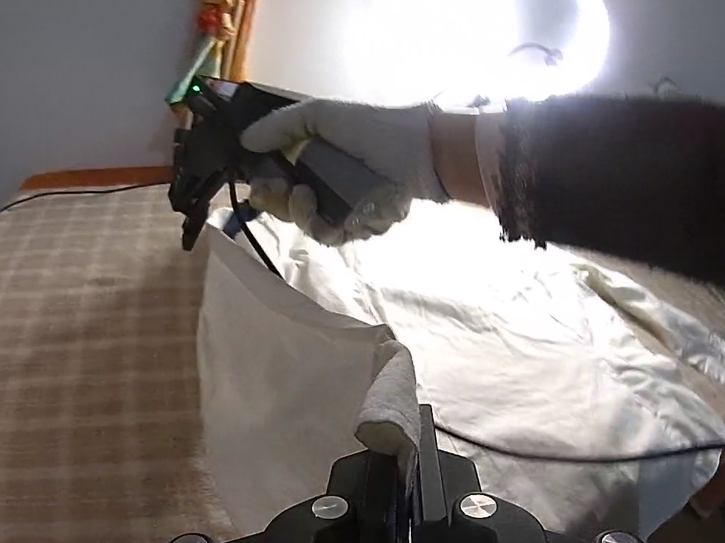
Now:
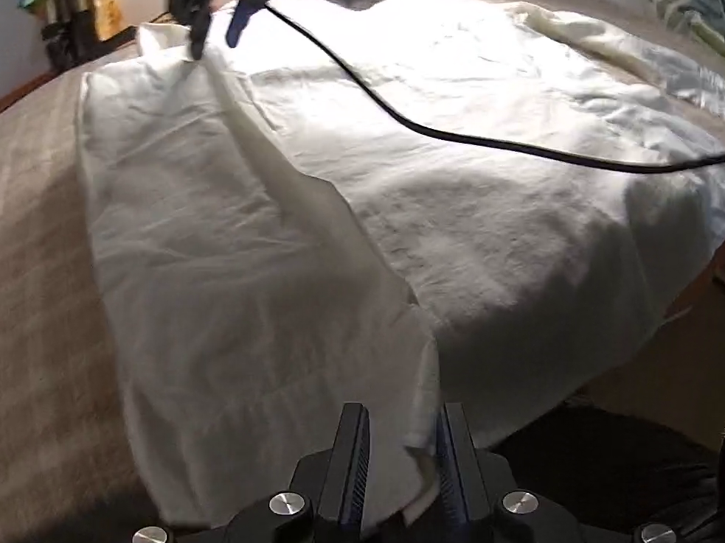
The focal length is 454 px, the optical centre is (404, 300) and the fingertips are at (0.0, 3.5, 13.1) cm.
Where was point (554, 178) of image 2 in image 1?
[597, 447]
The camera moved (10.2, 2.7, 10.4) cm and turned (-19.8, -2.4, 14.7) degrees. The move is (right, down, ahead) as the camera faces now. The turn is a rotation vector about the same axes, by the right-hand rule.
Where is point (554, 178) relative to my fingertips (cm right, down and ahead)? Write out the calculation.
Same point in image 1: (597, 447)
Lens distortion: too large to triangulate
Depth by eye ≈ 25.2 cm
Right of the camera ≈ 8.9 cm
Down from the camera ≈ -7.3 cm
Offset = (right, down, depth) - fingertips = (8.9, -7.3, 25.2) - (0.0, 3.5, 13.1) = (8.9, -10.8, 12.1) cm
Between the fingers? no
